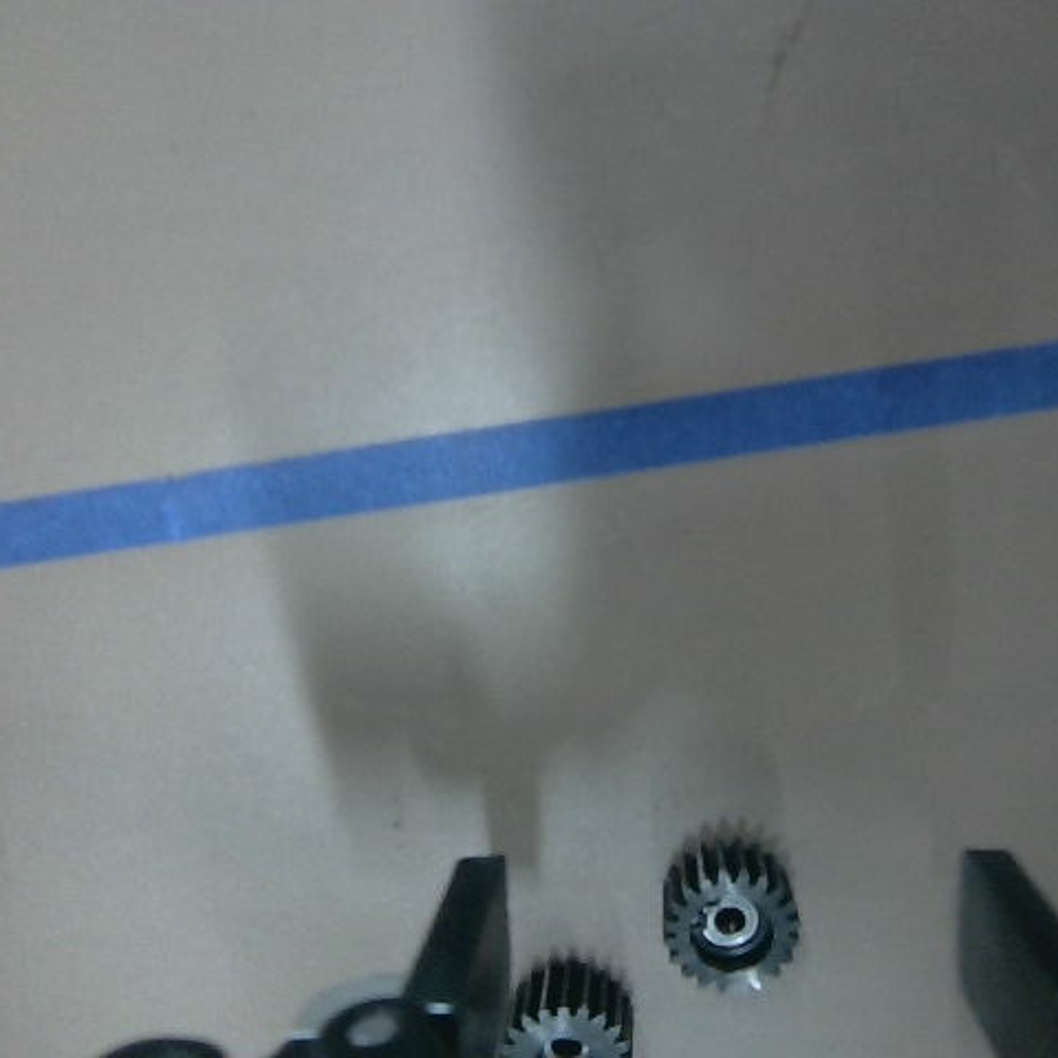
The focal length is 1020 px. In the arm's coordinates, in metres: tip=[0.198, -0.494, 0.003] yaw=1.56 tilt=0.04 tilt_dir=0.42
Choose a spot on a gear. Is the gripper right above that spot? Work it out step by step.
Gear: at (730, 913)
Where the gripper would land: (729, 888)
Gap right in the picture ≈ 0.000 m
Gap up in the picture ≈ -0.005 m
Picture right, in the arm's axes = (cos(yaw), sin(yaw)) = (cos(1.56), sin(1.56)) = (0.011, 1.000)
Picture up, in the arm's axes = (-sin(yaw), cos(yaw)) = (-1.000, 0.011)
Move = gap right * picture right + gap up * picture up = 0.000 * (0.011, 1.000) + (-0.005) * (-1.000, 0.011) = (0.005, 0.000) m
Target = tip + move = (0.198, -0.494) + (0.005, 0.000) = (0.203, -0.494) m
Distance to move = sqrt(0.005^2 + 0.000^2) = 0.005 m
Lined up (within 0.02 m)? 0.005 < 0.02, so yes
